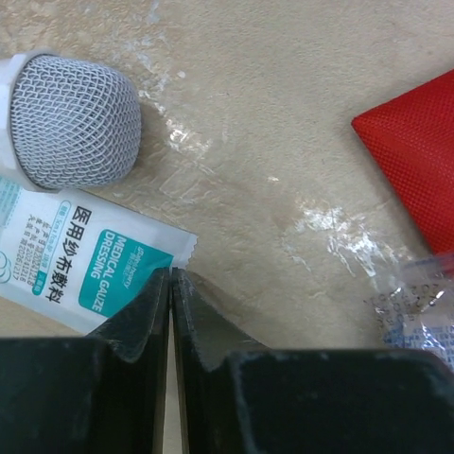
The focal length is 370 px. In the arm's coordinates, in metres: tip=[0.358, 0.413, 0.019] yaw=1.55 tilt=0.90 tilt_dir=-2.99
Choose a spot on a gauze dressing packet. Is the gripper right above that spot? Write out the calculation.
Gauze dressing packet: pixel (68, 254)
Going straight down, the gripper lands at: (172, 276)
Error right in the image ≈ -0.044 m
Error up in the image ≈ 0.008 m
Image right, in the arm's axes = (cos(yaw), sin(yaw)) = (cos(1.55), sin(1.55)) = (0.021, 1.000)
Image up, in the arm's axes = (-sin(yaw), cos(yaw)) = (-1.000, 0.021)
Move = error right · image right + error up · image up = -0.044 · (0.021, 1.000) + 0.008 · (-1.000, 0.021) = (-0.009, -0.044) m
Target = tip + move = (0.358, 0.413) + (-0.009, -0.044) = (0.349, 0.369) m
Distance to move = √((-0.009)² + (-0.044)²) = 0.045 m
Lined up (within 0.02 m)? 0.045 ≥ 0.02, so no
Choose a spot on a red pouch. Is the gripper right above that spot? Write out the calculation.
Red pouch: pixel (415, 134)
Going straight down, the gripper lands at: (172, 276)
Error right in the image ≈ 0.083 m
Error up in the image ≈ 0.049 m
Image right, in the arm's axes = (cos(yaw), sin(yaw)) = (cos(1.55), sin(1.55)) = (0.021, 1.000)
Image up, in the arm's axes = (-sin(yaw), cos(yaw)) = (-1.000, 0.021)
Move = error right · image right + error up · image up = 0.083 · (0.021, 1.000) + 0.049 · (-1.000, 0.021) = (-0.047, 0.084) m
Target = tip + move = (0.358, 0.413) + (-0.047, 0.084) = (0.311, 0.497) m
Distance to move = √((-0.047)² + 0.084²) = 0.096 m
Lined up (within 0.02 m)? 0.096 ≥ 0.02, so no
